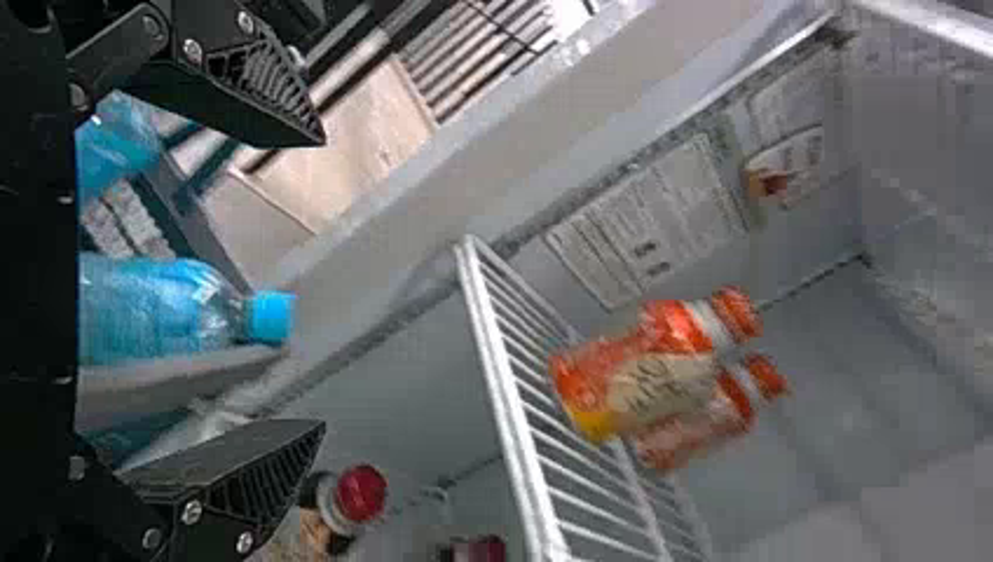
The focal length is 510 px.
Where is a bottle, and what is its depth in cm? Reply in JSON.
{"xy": [633, 380], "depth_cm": 30.6}
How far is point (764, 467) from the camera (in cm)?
49.5
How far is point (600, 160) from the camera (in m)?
0.370
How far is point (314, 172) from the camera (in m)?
1.414
